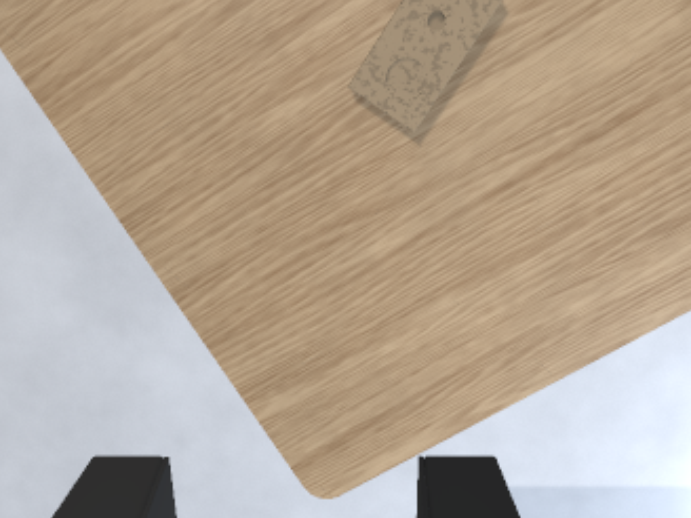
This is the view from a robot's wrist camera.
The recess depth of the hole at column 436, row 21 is 7 mm.
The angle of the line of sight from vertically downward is 13 deg.
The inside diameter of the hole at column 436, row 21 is 9 mm.
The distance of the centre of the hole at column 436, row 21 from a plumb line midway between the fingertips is 85 mm.
